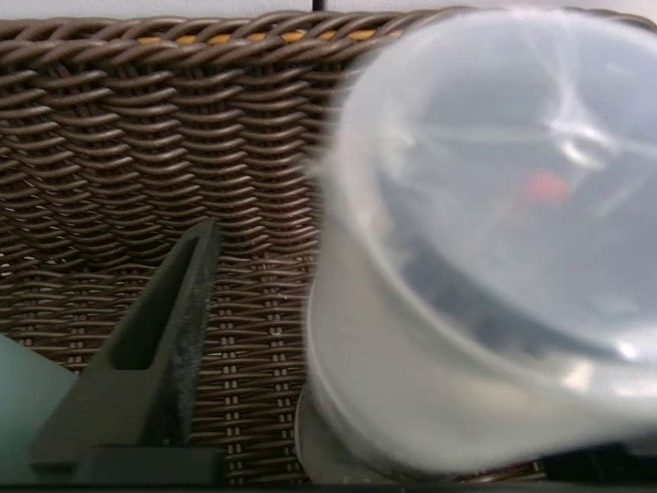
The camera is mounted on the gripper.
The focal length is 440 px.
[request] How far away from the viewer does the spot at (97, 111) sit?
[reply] 13.8cm
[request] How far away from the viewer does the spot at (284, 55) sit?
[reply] 13.2cm
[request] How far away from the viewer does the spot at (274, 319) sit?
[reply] 19.1cm
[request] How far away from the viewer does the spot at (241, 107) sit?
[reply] 14.4cm
